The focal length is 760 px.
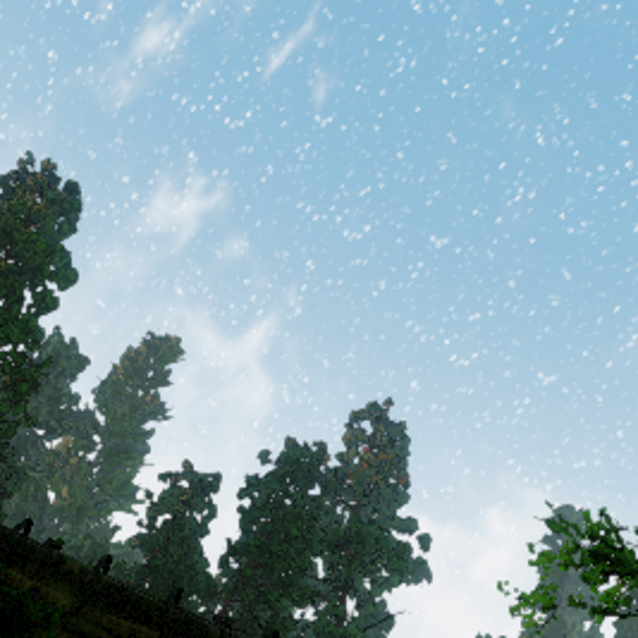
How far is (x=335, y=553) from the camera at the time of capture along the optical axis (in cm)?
7605

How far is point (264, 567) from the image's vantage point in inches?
2889

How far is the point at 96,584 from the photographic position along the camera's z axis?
15.9 metres

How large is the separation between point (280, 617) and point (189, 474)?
18.1 meters

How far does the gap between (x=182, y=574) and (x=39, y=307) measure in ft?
92.5

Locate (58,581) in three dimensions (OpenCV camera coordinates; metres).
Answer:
(-5.43, 5.43, 15.63)

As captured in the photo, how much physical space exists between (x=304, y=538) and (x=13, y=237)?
4065cm

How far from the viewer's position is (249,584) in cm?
7112

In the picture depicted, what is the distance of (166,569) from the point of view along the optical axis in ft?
238

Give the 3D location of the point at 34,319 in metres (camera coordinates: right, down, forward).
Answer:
(-26.40, 0.03, 68.72)

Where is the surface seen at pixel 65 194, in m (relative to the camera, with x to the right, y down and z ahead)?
(-26.60, -12.90, 77.45)

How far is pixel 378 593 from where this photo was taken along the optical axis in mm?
78870

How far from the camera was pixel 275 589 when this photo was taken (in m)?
73.5

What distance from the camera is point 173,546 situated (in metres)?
73.6

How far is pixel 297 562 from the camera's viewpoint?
2838 inches
